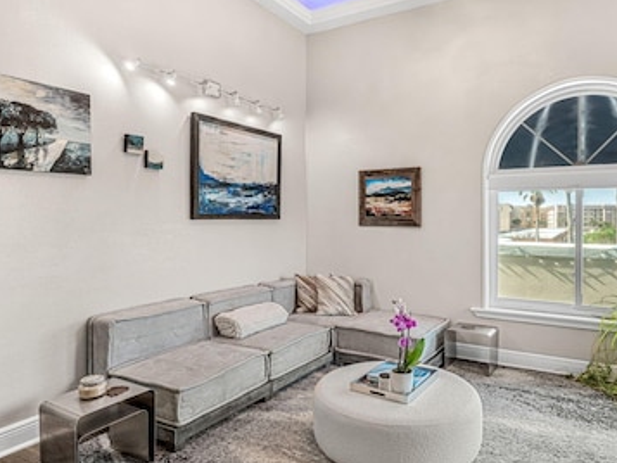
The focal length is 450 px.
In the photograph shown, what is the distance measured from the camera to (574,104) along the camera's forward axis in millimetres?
3797

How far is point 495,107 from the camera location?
409 cm

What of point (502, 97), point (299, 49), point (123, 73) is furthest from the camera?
point (299, 49)

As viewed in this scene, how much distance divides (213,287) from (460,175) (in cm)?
258

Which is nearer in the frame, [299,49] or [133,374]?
[133,374]

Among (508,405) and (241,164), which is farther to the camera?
(241,164)

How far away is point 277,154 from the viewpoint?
15.8 feet

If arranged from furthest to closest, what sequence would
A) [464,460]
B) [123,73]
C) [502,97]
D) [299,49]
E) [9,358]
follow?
[299,49] > [502,97] > [123,73] > [9,358] > [464,460]

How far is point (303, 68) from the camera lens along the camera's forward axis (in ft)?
17.4

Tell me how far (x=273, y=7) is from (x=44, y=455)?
4280 mm

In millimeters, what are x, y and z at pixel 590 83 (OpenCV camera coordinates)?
(2444, -1275, 3668)

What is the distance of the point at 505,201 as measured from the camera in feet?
13.6

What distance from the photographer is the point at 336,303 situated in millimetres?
4476

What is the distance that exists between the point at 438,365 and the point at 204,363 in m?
2.16

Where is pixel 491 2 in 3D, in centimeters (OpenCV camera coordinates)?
(175, -216, 409)

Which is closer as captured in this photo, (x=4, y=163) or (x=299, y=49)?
(x=4, y=163)

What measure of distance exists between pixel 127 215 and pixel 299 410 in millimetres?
1912

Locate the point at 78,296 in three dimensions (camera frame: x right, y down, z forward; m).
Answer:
(-1.52, 0.44, 3.13)

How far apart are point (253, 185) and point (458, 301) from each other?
2.34 m

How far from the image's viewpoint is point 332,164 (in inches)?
202

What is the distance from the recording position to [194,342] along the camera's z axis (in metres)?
3.52

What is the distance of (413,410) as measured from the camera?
238cm

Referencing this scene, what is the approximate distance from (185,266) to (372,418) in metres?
2.17
